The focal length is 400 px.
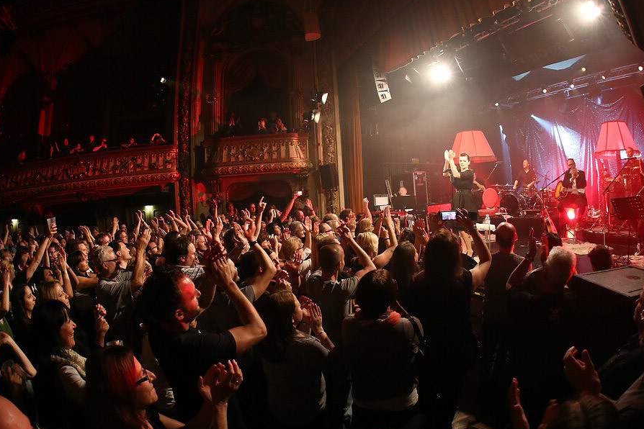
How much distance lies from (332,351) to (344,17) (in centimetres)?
1080

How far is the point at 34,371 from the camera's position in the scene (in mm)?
2473

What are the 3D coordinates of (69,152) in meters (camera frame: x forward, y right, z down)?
(13.83, -8.53, -2.08)

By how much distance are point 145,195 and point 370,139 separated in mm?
8383

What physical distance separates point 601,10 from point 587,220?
5250 mm

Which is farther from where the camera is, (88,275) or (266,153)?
(266,153)

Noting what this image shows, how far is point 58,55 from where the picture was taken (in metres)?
15.0

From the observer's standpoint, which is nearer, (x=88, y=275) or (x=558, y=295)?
(x=558, y=295)

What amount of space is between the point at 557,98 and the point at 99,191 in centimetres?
1539

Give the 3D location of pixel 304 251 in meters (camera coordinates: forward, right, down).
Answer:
(4.34, -0.19, 0.41)

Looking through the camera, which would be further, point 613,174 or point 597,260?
point 613,174

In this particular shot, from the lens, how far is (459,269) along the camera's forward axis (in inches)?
96.9

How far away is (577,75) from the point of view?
455 inches

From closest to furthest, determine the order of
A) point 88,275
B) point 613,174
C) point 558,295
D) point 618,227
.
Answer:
1. point 558,295
2. point 88,275
3. point 618,227
4. point 613,174

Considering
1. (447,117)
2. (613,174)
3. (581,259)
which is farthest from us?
(447,117)

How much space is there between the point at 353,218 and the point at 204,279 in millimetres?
4320

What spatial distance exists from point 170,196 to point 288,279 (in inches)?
503

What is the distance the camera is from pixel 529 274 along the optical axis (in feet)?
8.08

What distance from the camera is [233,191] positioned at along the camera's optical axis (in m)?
13.9

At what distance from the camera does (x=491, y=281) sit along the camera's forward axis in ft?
9.82

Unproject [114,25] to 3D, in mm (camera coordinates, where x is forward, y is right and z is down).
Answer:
(14745, -7481, -6814)

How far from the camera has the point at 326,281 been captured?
110 inches

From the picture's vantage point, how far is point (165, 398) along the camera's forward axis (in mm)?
2301
